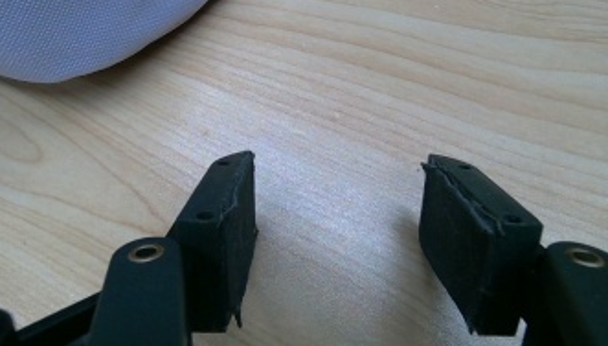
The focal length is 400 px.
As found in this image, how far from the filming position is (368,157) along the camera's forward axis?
12.0cm

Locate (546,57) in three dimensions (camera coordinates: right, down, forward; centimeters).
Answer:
(8.7, -4.1, 14.1)

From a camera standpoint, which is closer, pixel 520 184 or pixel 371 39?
pixel 520 184

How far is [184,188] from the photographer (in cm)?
11.5

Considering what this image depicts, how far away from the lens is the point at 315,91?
0.437 feet

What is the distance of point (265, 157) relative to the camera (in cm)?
12.0

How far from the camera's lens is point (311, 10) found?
0.503 feet

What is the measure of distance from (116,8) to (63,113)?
40 mm

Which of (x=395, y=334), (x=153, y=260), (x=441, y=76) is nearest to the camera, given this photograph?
(x=153, y=260)

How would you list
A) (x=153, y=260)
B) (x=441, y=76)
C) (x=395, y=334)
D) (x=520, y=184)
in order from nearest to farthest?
(x=153, y=260)
(x=395, y=334)
(x=520, y=184)
(x=441, y=76)

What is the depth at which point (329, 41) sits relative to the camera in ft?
0.475

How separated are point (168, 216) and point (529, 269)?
88mm

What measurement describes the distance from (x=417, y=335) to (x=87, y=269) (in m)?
0.085

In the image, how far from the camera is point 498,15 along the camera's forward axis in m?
0.152

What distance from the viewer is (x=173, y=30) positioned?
5.82 inches

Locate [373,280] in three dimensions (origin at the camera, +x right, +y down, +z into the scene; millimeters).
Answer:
(18, 28, 102)

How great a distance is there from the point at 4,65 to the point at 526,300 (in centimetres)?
13.7

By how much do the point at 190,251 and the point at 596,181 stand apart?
0.116m

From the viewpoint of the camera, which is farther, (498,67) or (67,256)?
(498,67)

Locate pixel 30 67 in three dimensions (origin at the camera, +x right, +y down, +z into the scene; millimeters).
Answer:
(-76, -29, 110)

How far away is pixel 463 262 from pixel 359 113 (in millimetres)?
66

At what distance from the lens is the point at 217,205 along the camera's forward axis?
0.070m
